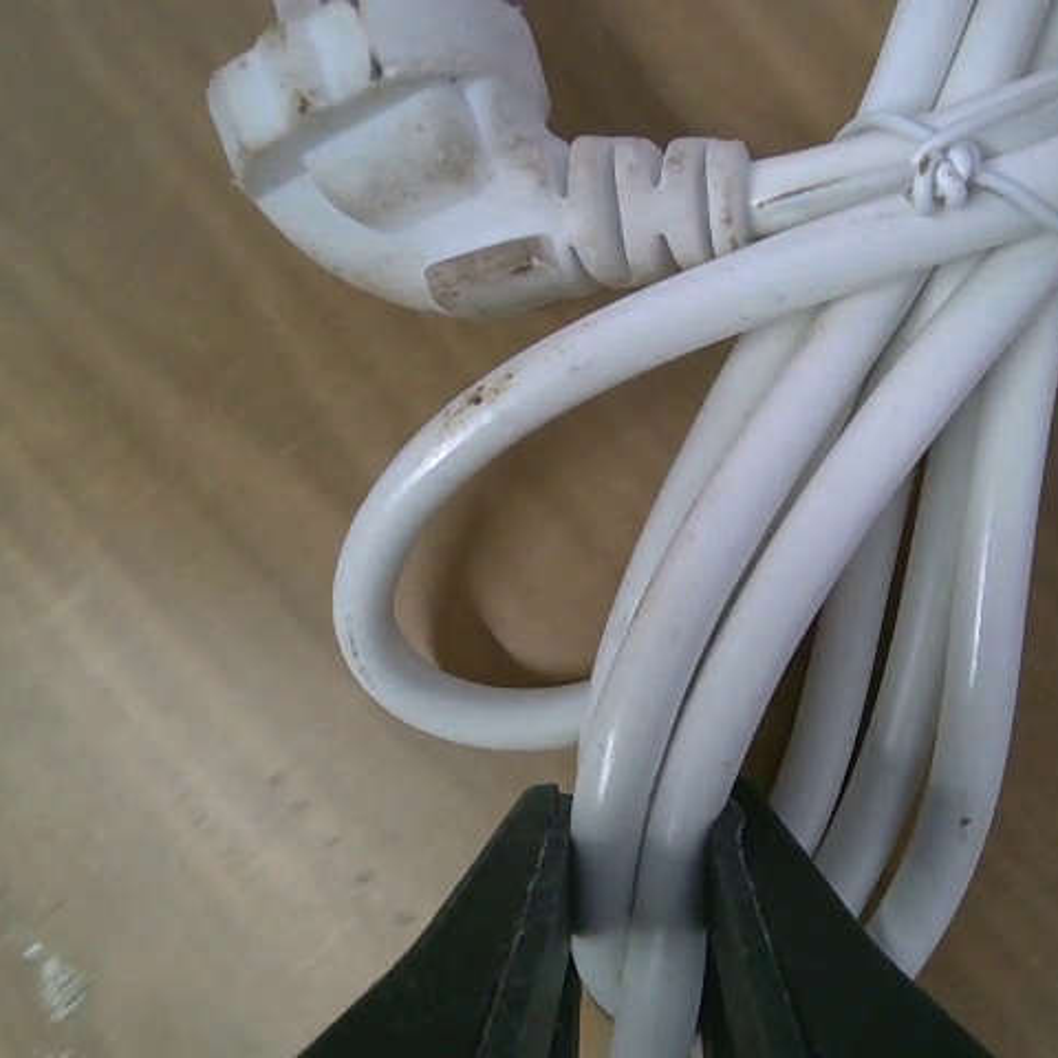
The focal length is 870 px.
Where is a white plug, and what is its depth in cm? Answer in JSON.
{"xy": [380, 122], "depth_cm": 8.1}
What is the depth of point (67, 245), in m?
0.12
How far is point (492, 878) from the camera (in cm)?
6.6
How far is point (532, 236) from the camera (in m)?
0.09
